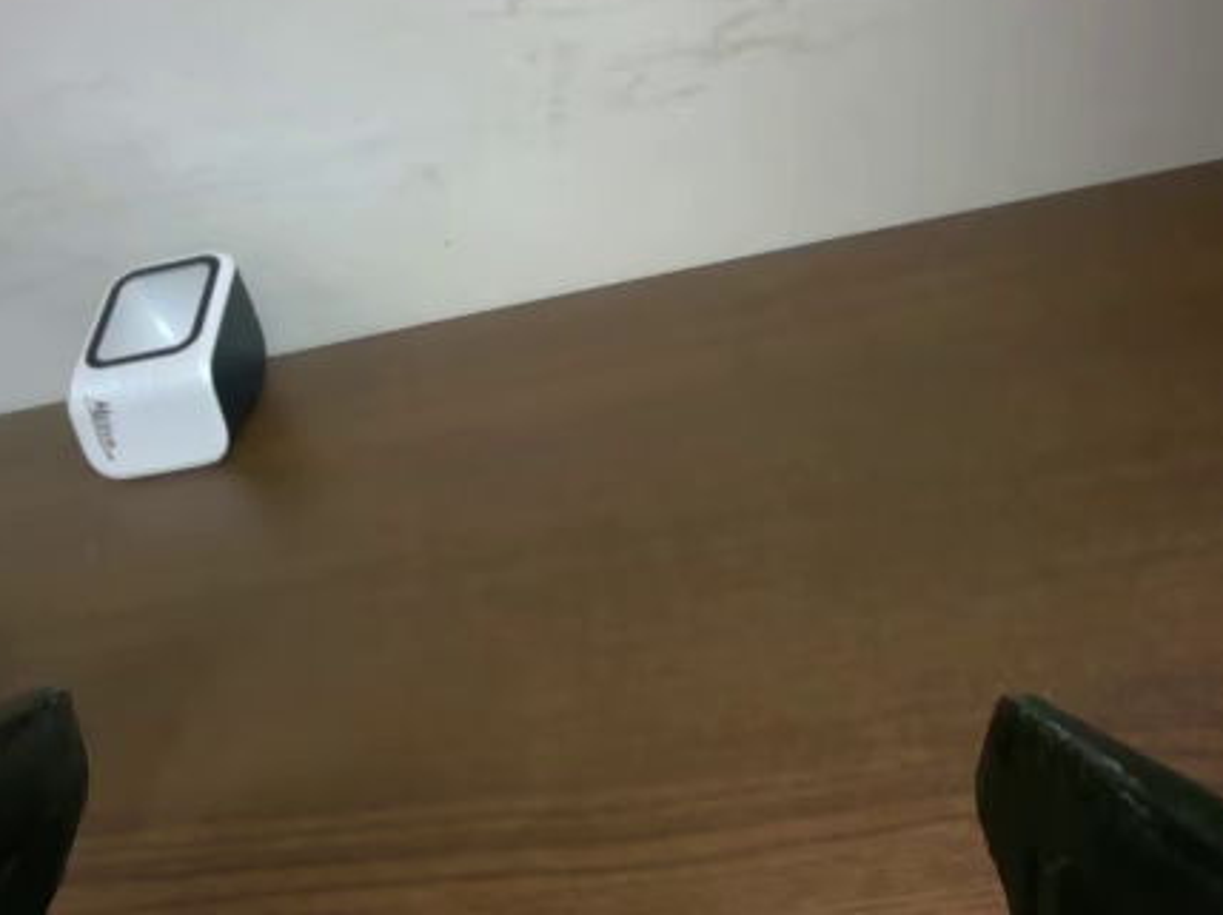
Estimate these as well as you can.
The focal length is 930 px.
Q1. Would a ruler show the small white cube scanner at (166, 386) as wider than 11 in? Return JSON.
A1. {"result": false}

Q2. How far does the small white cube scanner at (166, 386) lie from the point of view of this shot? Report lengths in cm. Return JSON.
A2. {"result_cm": 51.1}

